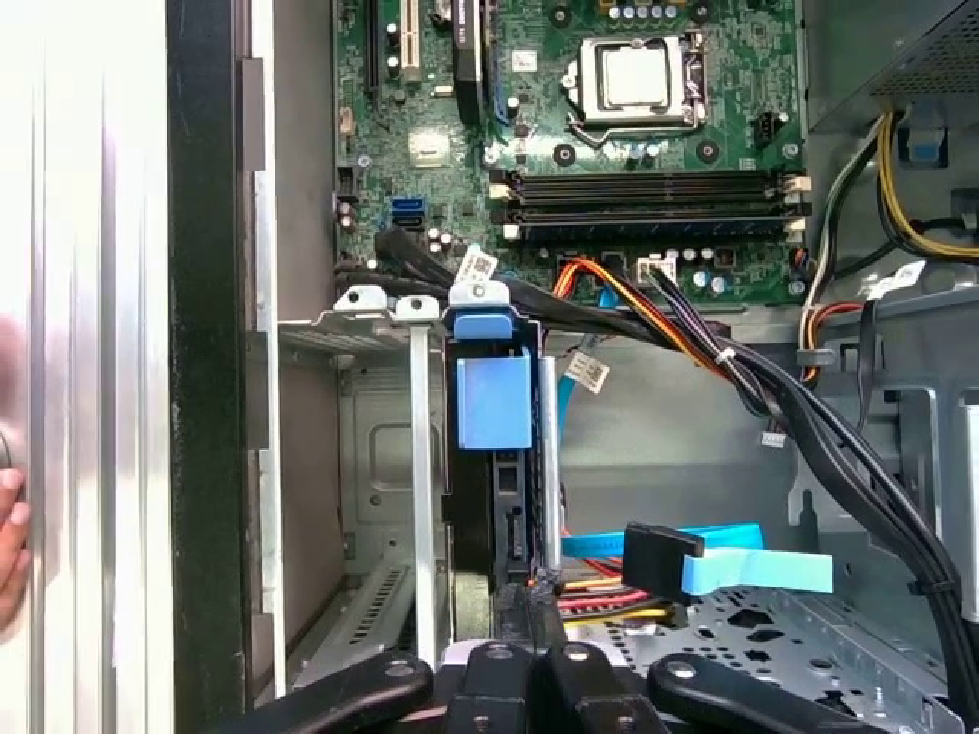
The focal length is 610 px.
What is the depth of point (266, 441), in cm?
16.3
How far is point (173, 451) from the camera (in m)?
0.16
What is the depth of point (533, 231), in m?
0.29
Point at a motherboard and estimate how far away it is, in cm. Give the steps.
Location: (542, 130)
Opposite edges: (337, 152), (803, 152)
Span in the image = 803 − 337 = 466 px
True span ≈ 24.4 cm
Distance = focal length × true span ÷ span in the image = 610 × 24.4 ÷ 466 = 31.9 cm
